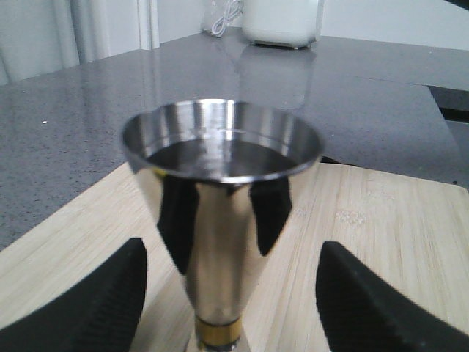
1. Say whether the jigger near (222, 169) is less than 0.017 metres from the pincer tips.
No
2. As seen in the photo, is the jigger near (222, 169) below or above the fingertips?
Above
